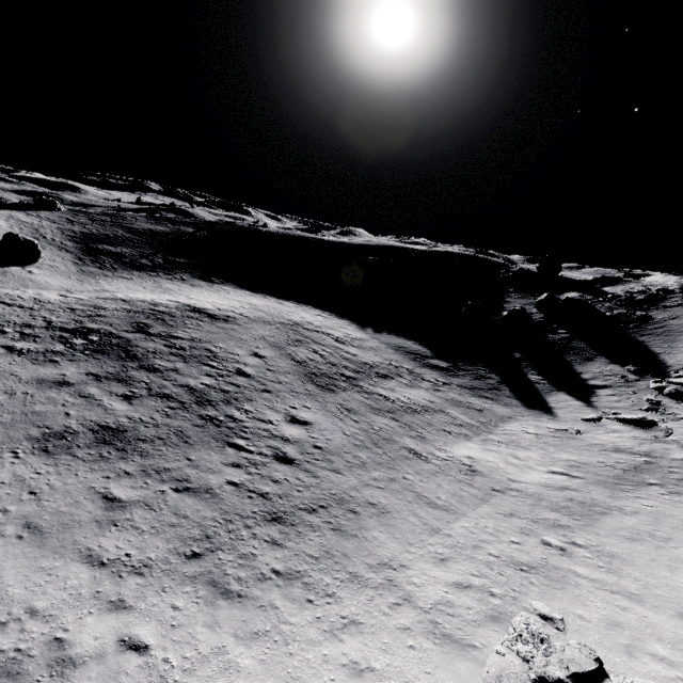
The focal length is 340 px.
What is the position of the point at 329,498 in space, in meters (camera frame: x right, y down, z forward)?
(-0.48, 6.11, 13.26)

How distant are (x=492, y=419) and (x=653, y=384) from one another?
11.8 metres

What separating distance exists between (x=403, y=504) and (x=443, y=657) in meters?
5.74

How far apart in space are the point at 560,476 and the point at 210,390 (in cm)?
1835

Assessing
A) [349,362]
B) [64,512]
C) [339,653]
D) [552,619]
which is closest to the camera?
[339,653]

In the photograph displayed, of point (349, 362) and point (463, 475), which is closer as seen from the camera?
point (463, 475)

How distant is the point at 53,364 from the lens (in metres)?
18.3

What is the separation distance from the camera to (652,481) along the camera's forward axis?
50.8 feet

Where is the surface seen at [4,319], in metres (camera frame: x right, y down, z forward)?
(-21.74, -1.41, 22.05)

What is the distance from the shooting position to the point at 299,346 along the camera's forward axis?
2738 centimetres

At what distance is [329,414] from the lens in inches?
752

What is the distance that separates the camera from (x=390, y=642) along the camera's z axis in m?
8.34

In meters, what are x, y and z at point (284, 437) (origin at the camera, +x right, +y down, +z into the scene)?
(-2.75, 4.60, 16.45)

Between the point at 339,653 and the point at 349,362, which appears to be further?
the point at 349,362

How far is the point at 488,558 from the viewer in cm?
1139

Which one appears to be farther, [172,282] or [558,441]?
[172,282]

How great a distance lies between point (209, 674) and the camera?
23.9 ft

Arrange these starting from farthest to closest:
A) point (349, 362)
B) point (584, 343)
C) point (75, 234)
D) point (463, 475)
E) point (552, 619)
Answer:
point (75, 234) > point (584, 343) > point (349, 362) > point (463, 475) > point (552, 619)

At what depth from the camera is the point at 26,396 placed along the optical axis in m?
15.4

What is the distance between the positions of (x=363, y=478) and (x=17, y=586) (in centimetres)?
1097

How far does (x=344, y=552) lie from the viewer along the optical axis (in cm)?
1104

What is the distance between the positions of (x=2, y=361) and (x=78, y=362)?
3.19 m

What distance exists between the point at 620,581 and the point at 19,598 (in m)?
16.4
